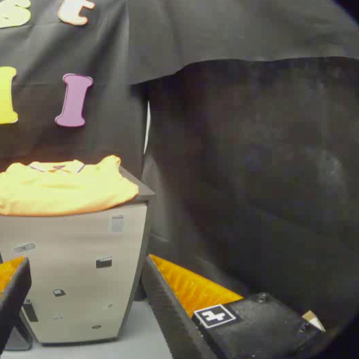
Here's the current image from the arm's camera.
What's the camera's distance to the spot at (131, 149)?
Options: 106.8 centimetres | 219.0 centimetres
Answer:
106.8 centimetres
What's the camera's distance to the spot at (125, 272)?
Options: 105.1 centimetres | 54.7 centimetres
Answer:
54.7 centimetres
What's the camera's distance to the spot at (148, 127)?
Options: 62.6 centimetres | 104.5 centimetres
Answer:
104.5 centimetres
